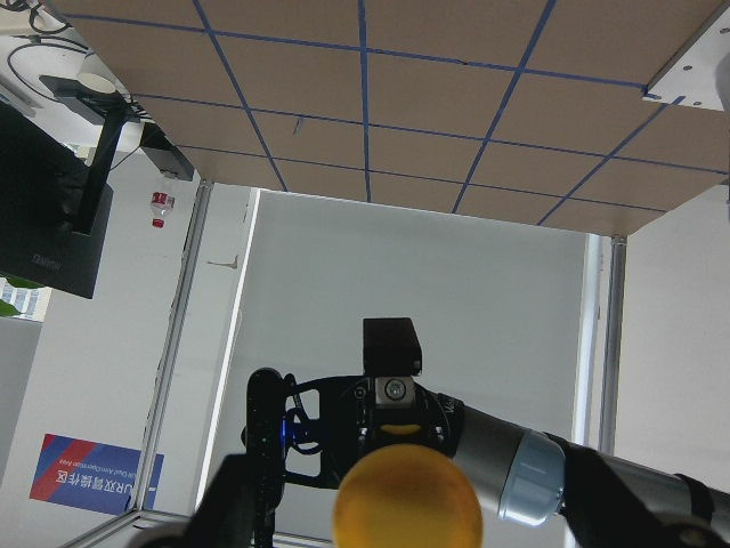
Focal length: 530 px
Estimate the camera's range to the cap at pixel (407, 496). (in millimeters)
226 millimeters
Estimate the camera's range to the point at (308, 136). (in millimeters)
1128 millimeters
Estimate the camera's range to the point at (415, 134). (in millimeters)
1049 millimeters
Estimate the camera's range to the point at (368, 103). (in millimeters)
955 millimeters
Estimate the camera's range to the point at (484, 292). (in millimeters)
2195 millimeters
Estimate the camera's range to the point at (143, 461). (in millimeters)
1321 millimeters
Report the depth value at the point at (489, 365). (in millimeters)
2147 millimeters
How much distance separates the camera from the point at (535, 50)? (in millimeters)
749 millimeters
